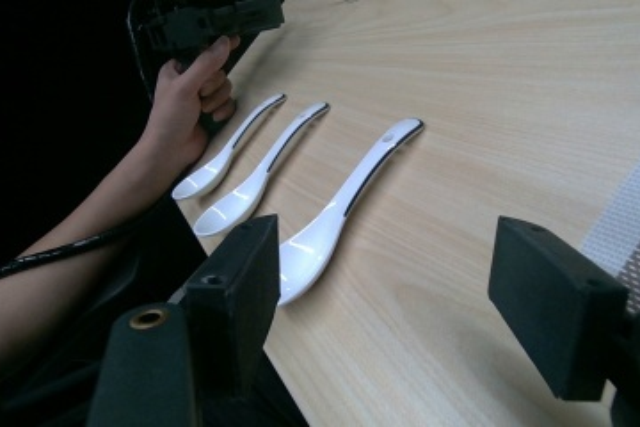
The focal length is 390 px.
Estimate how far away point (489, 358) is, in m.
0.131
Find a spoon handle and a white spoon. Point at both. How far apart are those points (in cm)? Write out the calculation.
Spoon handle: at (409, 127), depth: about 21.0 cm
White spoon: at (308, 248), depth: about 20.2 cm
Difference across the image: about 8.5 cm
Depth difference = 21.0 - 20.2 = 0.8 cm
Total distance = sqrt(difference across the image^2 + depth difference^2) = sqrt(8.5^2 + 0.8^2) = 8.5 cm
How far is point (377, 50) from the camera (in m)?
0.289
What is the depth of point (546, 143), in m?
0.159
